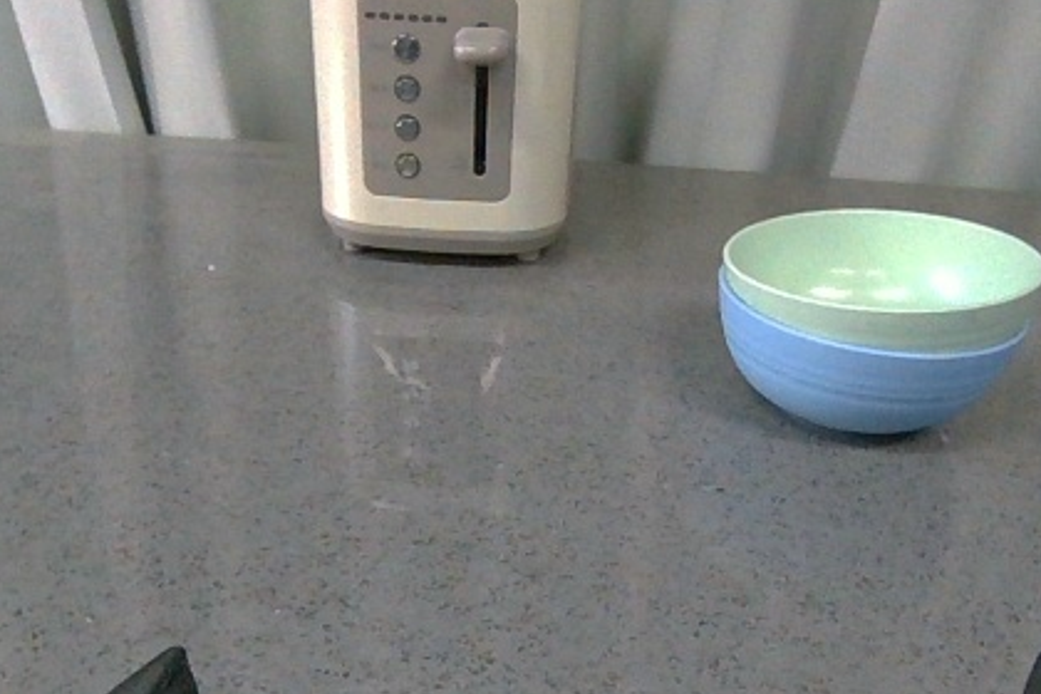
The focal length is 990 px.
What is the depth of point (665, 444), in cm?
42.5
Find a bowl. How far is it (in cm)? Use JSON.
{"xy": [851, 276], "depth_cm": 47.6}
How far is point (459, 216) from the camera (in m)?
0.565
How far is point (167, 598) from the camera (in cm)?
32.9
